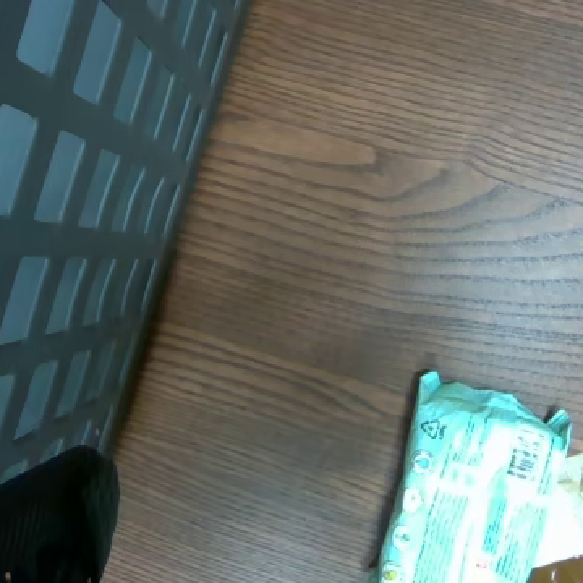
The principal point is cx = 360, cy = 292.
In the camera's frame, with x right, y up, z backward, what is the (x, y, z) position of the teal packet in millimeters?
(61, -80, -257)
